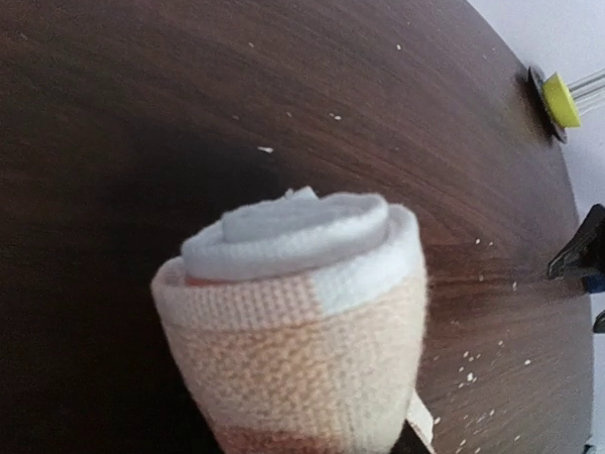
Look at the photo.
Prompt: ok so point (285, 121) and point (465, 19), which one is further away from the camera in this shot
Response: point (465, 19)

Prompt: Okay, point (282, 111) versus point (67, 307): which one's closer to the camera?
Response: point (67, 307)

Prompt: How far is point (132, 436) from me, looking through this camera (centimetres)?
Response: ~8.0 cm

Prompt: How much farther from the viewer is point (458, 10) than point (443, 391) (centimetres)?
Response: ~21.0 cm

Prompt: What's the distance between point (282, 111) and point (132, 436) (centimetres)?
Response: ~13.6 cm

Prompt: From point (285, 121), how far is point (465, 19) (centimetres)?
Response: ~40.3 cm

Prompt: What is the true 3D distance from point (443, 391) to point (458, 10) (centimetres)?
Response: ~46.0 cm

